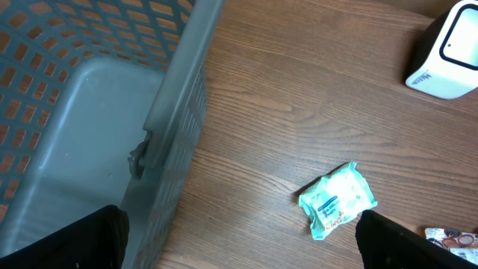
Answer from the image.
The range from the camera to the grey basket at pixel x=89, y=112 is 39.1 cm.
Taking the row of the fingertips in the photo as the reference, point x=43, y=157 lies above it.
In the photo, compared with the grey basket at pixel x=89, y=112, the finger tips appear lower.
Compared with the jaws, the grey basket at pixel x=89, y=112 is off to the left.
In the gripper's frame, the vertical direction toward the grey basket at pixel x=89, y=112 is down.
